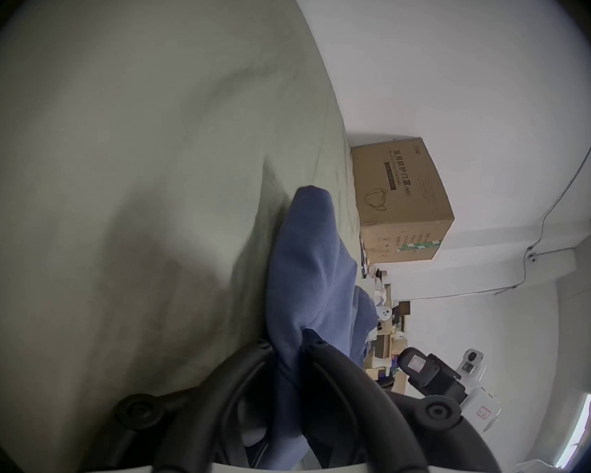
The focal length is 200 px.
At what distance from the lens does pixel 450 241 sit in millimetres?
2101

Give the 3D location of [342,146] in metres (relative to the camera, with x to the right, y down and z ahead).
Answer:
(0.176, -0.334, 0.686)

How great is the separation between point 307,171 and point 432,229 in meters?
0.92

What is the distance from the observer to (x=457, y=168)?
1.15m

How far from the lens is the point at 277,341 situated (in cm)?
9.2

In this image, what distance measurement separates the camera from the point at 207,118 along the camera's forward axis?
3.49 inches

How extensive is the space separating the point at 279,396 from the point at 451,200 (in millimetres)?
2045

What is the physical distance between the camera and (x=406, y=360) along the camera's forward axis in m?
0.20

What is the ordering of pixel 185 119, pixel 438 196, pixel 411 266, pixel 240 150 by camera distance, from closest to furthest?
1. pixel 185 119
2. pixel 240 150
3. pixel 438 196
4. pixel 411 266

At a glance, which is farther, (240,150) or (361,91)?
(361,91)

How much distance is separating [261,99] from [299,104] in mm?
125

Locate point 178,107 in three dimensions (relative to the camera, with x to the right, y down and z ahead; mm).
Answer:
(-52, -59, 69)

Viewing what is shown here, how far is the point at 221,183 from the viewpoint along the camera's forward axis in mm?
100

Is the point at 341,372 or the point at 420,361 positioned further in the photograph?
the point at 420,361

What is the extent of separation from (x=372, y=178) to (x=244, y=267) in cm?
108.9

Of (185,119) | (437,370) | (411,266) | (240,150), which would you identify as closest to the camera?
(185,119)

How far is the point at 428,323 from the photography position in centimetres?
289.6

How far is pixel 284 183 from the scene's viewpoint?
177 mm

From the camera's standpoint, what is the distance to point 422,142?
1031mm

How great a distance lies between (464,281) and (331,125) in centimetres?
369.0

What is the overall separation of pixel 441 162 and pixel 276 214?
1.56m

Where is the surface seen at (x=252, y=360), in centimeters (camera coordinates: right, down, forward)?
(-1.8, 5.3, 7.4)

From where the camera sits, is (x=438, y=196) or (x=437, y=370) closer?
(x=437, y=370)
